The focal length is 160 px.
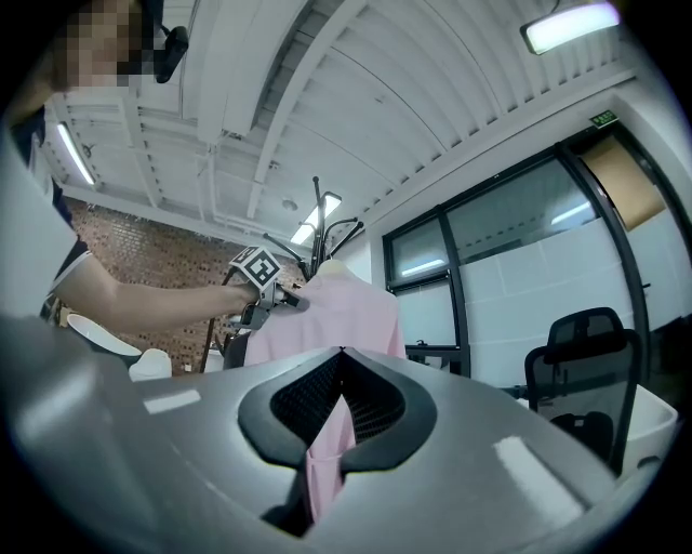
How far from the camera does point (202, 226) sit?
210.2cm

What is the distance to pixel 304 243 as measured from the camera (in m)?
3.01

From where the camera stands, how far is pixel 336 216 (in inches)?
101.04

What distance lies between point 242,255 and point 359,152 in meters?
1.78

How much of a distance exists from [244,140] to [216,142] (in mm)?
444

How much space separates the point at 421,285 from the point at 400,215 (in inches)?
38.59

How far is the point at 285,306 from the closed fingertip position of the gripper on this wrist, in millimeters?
298

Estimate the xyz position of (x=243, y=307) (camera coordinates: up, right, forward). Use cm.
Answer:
(-7.0, -20.3, 29.2)

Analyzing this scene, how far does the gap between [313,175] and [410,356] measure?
249.7 cm

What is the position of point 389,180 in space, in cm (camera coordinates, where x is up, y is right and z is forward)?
(116.1, 55.4, 185.0)

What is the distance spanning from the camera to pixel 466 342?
4.207ft

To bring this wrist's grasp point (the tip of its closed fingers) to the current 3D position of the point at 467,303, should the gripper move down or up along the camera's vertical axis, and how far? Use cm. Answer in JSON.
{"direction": "down", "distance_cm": 25.6}

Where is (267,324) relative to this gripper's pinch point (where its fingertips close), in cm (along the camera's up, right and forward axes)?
(-6.4, -17.1, 23.7)

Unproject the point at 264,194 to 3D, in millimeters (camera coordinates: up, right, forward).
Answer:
(1116, -1150, 2050)

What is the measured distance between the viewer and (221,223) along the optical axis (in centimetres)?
223.8

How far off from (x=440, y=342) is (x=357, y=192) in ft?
6.87

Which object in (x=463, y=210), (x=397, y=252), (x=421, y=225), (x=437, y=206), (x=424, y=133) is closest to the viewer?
(x=424, y=133)

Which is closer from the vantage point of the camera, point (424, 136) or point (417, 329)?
point (424, 136)

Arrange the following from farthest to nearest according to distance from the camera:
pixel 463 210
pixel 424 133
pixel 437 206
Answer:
1. pixel 437 206
2. pixel 463 210
3. pixel 424 133

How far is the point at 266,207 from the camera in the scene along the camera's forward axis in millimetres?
2289

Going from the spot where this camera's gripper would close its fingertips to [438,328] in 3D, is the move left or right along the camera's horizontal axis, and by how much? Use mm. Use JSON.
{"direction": "right", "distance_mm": 1011}

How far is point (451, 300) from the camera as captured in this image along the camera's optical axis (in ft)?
4.92

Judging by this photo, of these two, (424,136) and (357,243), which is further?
(357,243)

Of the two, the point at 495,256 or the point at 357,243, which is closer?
the point at 495,256

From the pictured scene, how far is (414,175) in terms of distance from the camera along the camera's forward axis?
1732 mm

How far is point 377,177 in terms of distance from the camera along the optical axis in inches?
72.00

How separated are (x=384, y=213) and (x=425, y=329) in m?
1.57
